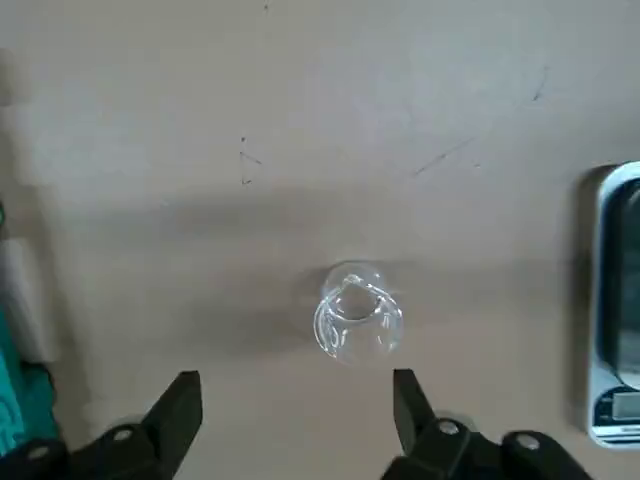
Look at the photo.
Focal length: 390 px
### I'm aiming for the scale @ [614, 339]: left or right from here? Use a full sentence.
The side of the gripper that the scale @ [614, 339] is on is the right.

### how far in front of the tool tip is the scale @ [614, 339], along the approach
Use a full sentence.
Measured along the approach axis, the fingertips are short of the scale @ [614, 339] by 8.9cm.

